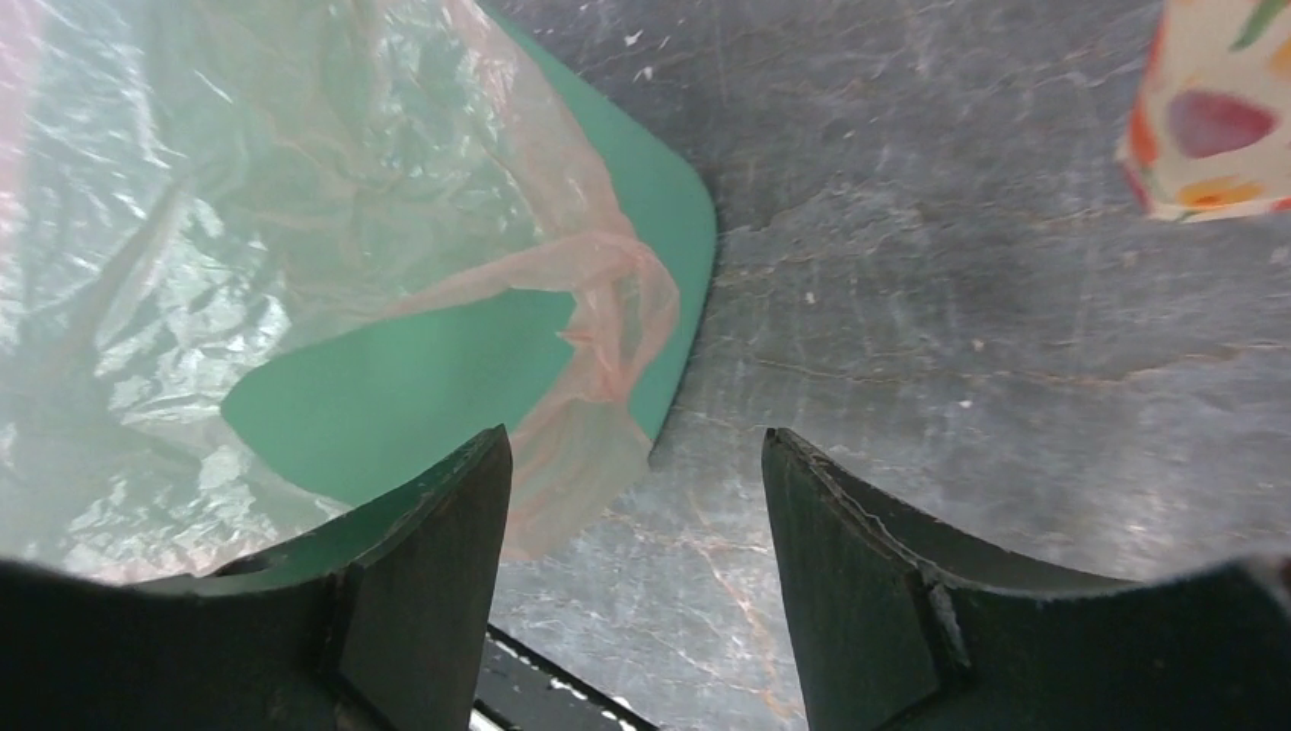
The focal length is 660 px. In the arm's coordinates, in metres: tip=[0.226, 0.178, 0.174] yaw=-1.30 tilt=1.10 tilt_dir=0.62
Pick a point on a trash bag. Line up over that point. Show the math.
Trash bag: at (302, 168)
Spot straight below the gripper: (849, 439)
Offset right in the image ≈ -0.047 m
Offset up in the image ≈ 0.057 m
Image right, in the arm's axes = (cos(yaw), sin(yaw)) = (cos(-1.30), sin(-1.30)) = (0.267, -0.964)
Image up, in the arm's axes = (-sin(yaw), cos(yaw)) = (0.964, 0.267)
Move = offset right × image right + offset up × image up = -0.047 × (0.267, -0.964) + 0.057 × (0.964, 0.267) = (0.042, 0.061) m
Target = tip + move = (0.226, 0.178) + (0.042, 0.061) = (0.268, 0.239) m
Length of the move = √(0.042² + 0.061²) = 0.074 m
Lined up before the move (within 0.02 m)? 0.074 ≥ 0.02, so no
